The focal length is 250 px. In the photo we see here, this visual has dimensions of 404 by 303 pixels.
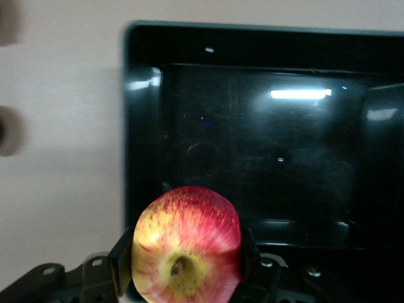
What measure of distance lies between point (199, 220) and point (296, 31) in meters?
0.158

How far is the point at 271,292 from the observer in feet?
0.290

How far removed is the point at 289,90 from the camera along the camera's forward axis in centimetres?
28.6

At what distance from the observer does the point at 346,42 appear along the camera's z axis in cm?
19.9

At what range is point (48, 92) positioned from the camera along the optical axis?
0.295 metres

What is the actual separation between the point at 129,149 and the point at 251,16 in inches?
8.06

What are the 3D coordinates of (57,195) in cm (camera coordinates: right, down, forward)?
(-19.0, 5.3, 31.5)

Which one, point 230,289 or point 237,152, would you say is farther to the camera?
point 237,152

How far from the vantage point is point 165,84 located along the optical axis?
28.8cm

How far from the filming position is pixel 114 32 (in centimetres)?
28.3

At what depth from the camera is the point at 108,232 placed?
1.055 feet

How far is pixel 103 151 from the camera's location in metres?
0.305

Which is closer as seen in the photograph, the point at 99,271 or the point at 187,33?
the point at 99,271

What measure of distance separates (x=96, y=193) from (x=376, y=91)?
0.363 meters

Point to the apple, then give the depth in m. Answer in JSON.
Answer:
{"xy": [187, 243], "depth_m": 0.131}

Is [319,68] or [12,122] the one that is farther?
[12,122]

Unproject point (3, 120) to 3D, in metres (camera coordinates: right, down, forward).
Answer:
(-0.249, -0.041, 0.301)

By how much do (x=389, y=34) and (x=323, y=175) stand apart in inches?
6.44
